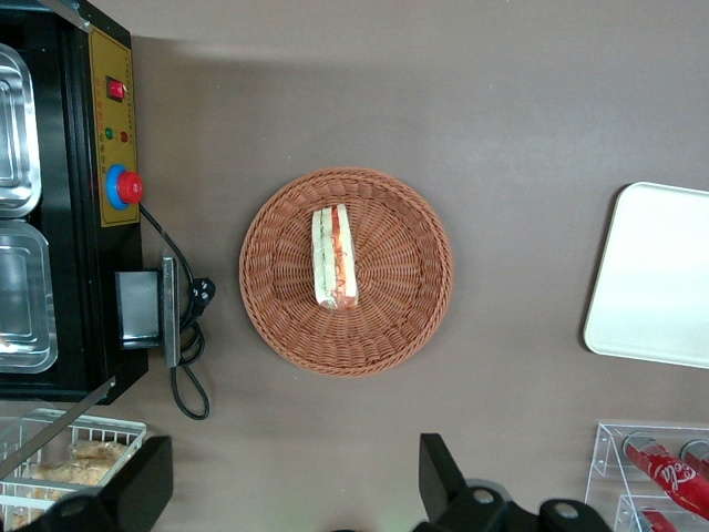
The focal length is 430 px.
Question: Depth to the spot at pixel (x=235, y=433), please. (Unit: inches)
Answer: 27.2 in or so.

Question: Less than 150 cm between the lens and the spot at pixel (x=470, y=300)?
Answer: yes

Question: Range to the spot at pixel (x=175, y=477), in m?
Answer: It's 0.703 m away.

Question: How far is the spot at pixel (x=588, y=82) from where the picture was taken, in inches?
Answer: Depth: 23.5 in.

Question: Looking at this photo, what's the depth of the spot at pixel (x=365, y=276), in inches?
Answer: It's about 24.7 in away.

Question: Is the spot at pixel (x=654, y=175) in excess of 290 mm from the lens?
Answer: yes

